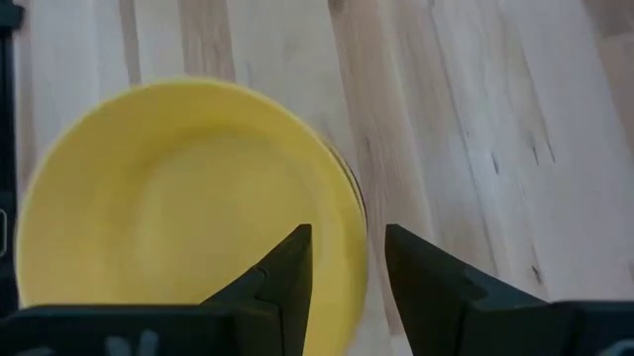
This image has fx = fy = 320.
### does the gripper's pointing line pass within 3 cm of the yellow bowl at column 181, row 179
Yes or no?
No

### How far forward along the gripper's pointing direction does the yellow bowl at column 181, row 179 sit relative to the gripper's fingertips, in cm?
5.2 cm

